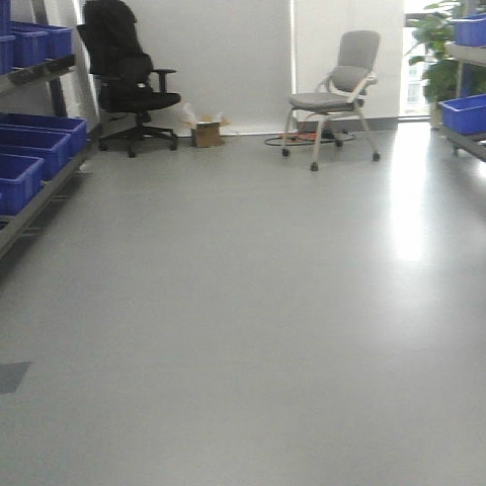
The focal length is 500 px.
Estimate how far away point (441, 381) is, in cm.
143.9
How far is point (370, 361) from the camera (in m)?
1.52
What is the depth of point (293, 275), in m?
2.05
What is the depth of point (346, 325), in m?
1.73
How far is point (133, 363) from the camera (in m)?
1.55
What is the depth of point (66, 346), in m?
1.68
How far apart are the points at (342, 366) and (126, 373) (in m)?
0.65
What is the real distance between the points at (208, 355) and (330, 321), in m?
0.44
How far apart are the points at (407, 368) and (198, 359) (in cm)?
63.6
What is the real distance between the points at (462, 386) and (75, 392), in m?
1.11
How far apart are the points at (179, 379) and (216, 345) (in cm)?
17.6
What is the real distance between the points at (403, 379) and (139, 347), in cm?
84.1
